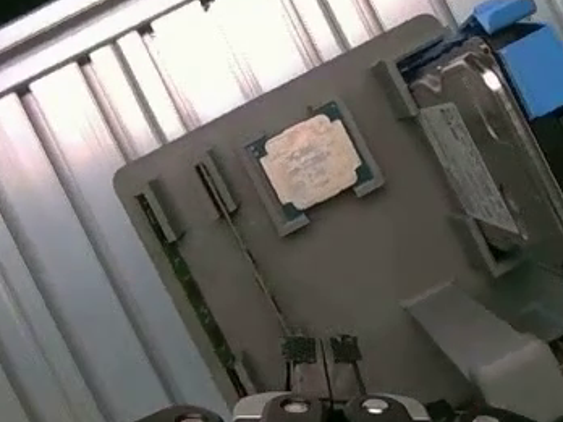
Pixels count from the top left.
Question: Please estimate how far the tray at 359,259 lies from the ram at 185,272. Answer in cm. Digits only.
Answer: 9.8

Question: What's the distance to the point at 351,89 from the camera position, in cm? Digits only.
Answer: 35.7

Question: Give the depth of the ram at 185,272 relative to the camera. Answer in cm. Digits only.
Answer: 35.6

Question: Please tell me the depth of the point at 54,225 as seen from the camera. Answer in cm. Digits only.
Answer: 37.2

Question: What is the distance between the camera and the point at 254,325, in cm? Digits only.
Answer: 36.9

Question: is the tray at 359,259 further away than 30 cm from cam
(Y/N)
Answer: Y

Question: Distance, the point at 96,83 to the point at 351,89, in cm? Digits only.
Answer: 14.9

Question: Length of the straight line joining the point at 54,225 and the point at 562,364, in cm? Digits only.
Answer: 28.4

